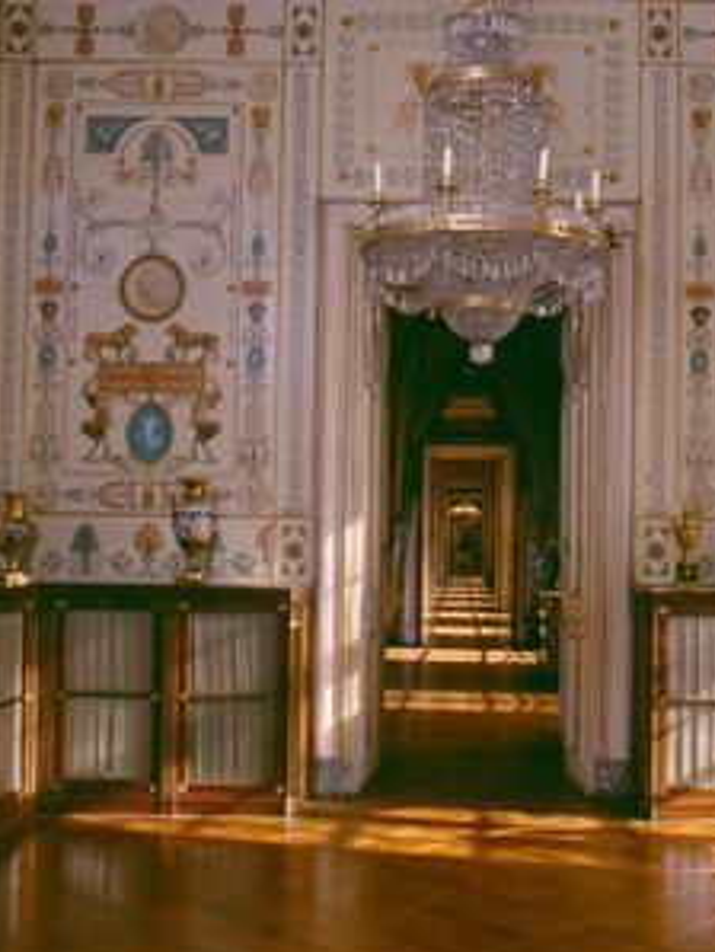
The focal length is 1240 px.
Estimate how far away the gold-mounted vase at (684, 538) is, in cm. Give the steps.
Edge pixels: (689, 501), (682, 583)
Actual size ≈ 39.3 cm
Apparent size = √((689 − 682)² + (583 − 501)²) = 82 px
Depth = focal length × actual size ÷ apparent size = 1240 × 39.3 ÷ 82 = 594.3 cm
